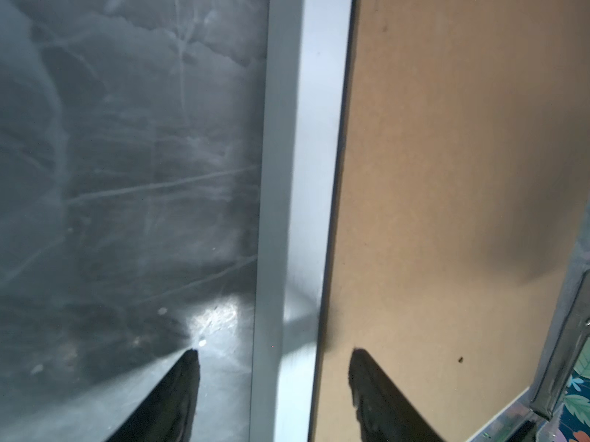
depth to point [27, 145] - 2.5 inches
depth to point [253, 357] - 4.5 inches
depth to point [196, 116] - 3.4 inches
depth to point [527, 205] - 6.9 inches
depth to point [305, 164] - 3.2 inches
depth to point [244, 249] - 4.1 inches
